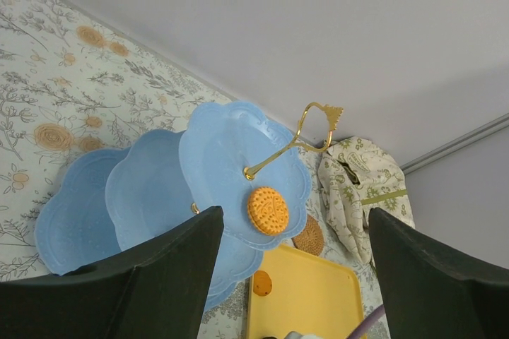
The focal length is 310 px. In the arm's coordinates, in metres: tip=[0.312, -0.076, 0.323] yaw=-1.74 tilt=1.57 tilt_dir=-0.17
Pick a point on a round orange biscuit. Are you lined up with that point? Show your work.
Round orange biscuit: pixel (266, 205)
Where the gripper would land, going straight down: (89, 324)
Gap right in the picture ~ 0.063 m
Gap up in the picture ~ 0.083 m
Picture right, in the arm's axes = (cos(yaw), sin(yaw)) = (cos(-1.74), sin(-1.74)) = (-0.168, -0.986)
Picture up, in the arm's axes = (-sin(yaw), cos(yaw)) = (0.986, -0.168)
Move = gap right * picture right + gap up * picture up = 0.063 * (-0.168, -0.986) + 0.083 * (0.986, -0.168) = (0.071, -0.076) m
New position = tip + move = (0.312, -0.076) + (0.071, -0.076) = (0.383, -0.152) m
Distance to move = sqrt(0.071**2 + (-0.076)**2) = 0.104 m
Lined up (within 0.02 m)? 0.104 >= 0.02, so no
